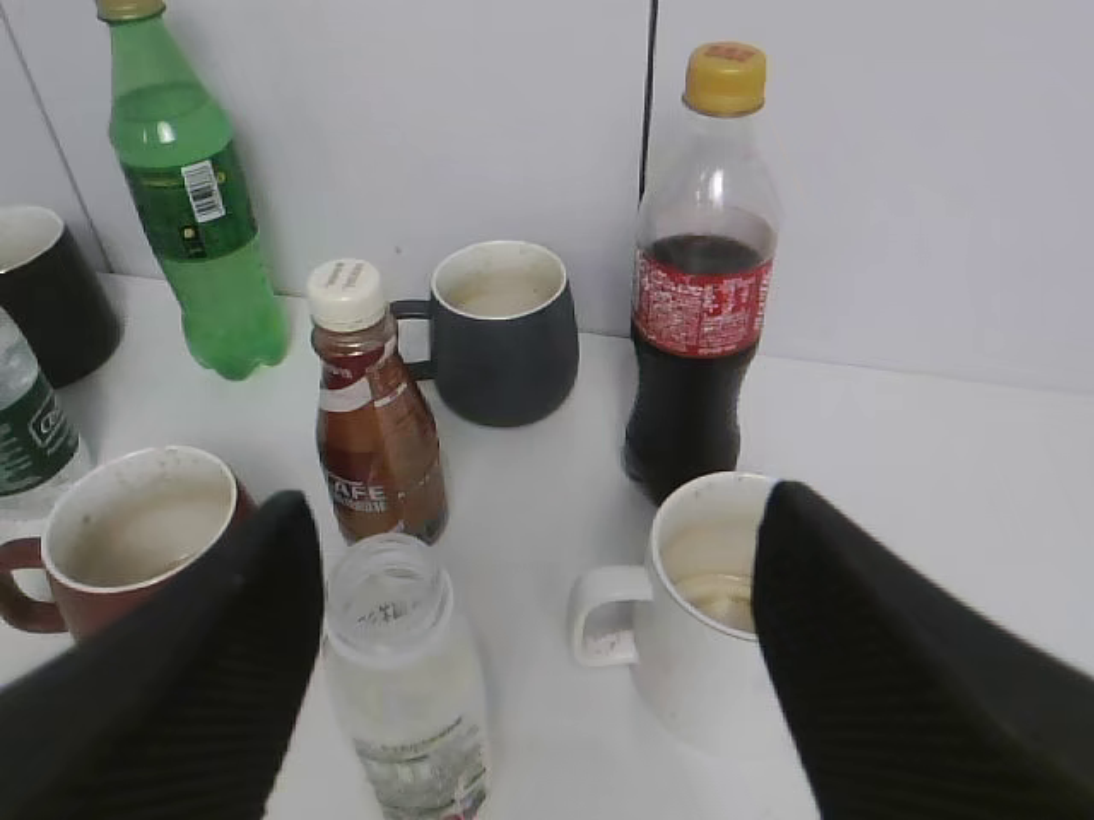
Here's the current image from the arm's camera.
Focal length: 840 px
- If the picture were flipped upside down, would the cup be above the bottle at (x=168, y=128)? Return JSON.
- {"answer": "yes"}
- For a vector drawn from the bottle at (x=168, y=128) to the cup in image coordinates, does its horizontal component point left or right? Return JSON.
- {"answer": "right"}
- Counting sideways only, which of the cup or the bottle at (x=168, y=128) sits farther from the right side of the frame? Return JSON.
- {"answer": "the bottle"}
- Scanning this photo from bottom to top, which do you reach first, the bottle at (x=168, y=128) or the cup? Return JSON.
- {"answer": "the cup"}
